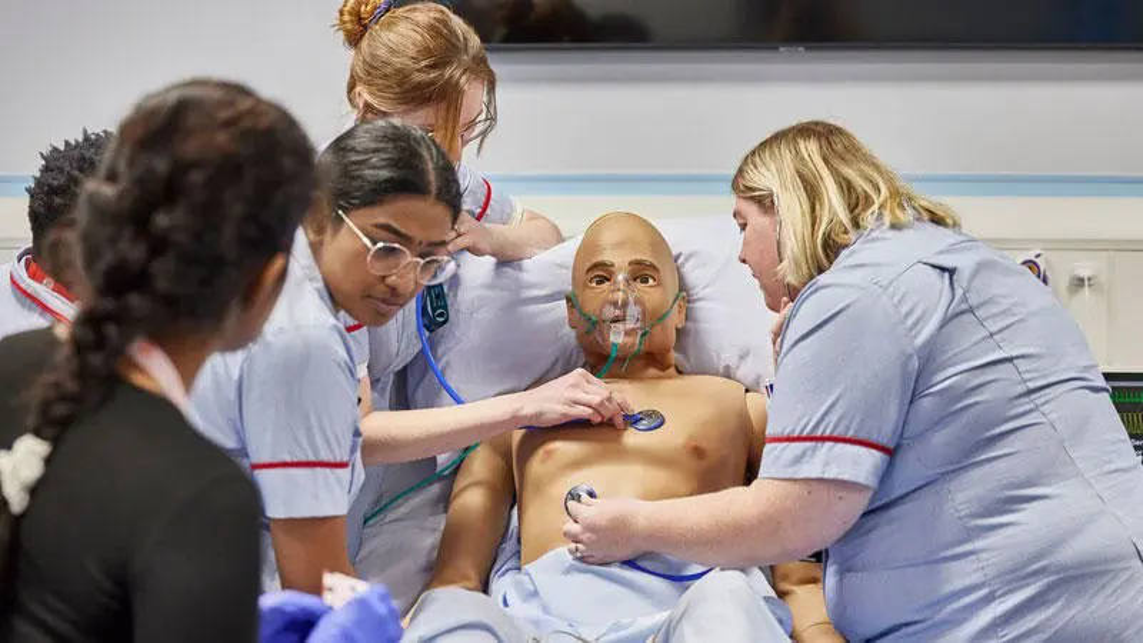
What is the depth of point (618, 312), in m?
2.96
